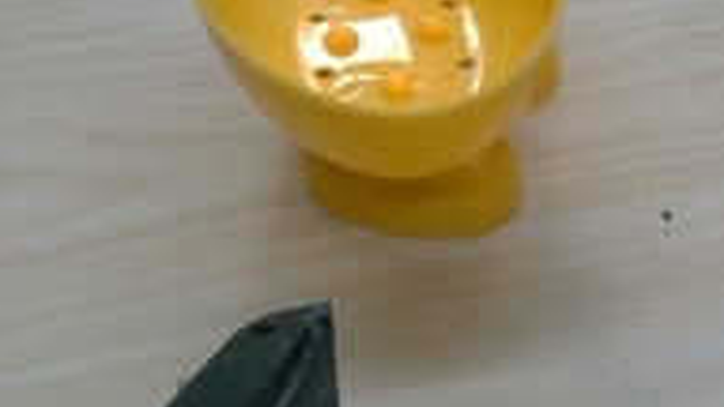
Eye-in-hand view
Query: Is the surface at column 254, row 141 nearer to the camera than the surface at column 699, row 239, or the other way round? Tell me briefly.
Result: The surface at column 699, row 239 is nearer.
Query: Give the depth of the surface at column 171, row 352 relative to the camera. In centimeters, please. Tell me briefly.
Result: It's about 17.5 centimetres away.
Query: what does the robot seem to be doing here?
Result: maybe reaching toward the yellow item, but it's not clear
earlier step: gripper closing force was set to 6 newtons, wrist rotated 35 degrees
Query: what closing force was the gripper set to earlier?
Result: 6 newtons
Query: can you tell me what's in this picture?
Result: a shiny yellow bowl-shaped thing with a base, holes and small bumps inside sits on a light wood-grain surface, with a dark gripper tip near the bottom.
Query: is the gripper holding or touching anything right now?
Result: nothing that can be seen
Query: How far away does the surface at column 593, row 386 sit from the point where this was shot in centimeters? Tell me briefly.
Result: Looks like 15.7 centimetres.
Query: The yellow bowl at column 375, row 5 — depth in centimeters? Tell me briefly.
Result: I'd say 20.8 centimetres.
